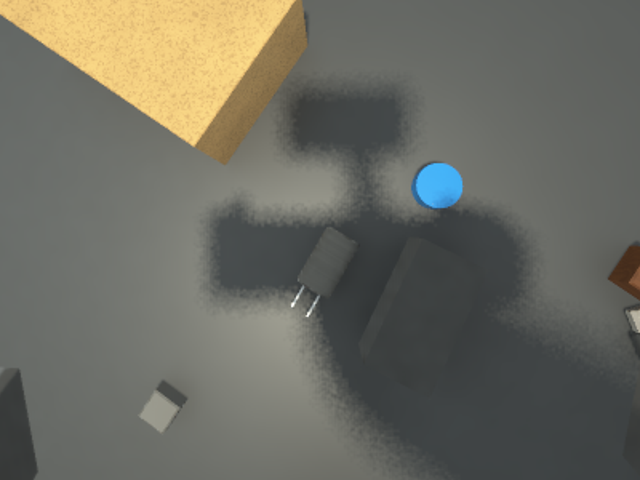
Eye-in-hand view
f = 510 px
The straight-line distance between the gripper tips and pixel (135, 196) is 0.335 m.
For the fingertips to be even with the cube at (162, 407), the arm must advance 0.228 m.
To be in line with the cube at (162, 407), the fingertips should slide 0.090 m to the left.
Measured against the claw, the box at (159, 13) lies left.
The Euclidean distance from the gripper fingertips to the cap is 0.287 m.
